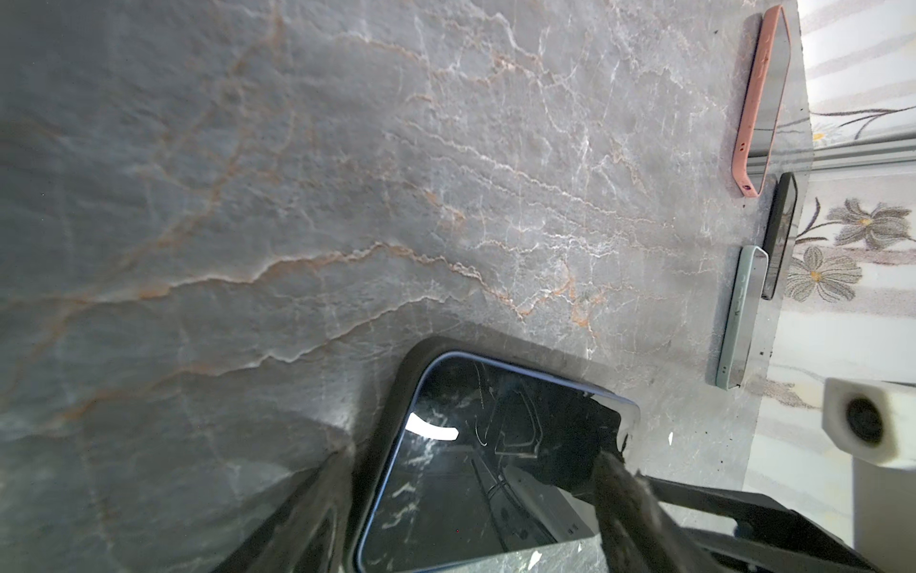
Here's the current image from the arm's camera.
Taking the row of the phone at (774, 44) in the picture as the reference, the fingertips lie below it.
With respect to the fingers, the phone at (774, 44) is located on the right.
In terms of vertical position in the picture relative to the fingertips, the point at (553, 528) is further down.
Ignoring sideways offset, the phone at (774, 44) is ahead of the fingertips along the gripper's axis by 28.4 cm.
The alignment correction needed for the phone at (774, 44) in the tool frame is 28.1 cm right and 13.9 cm up.
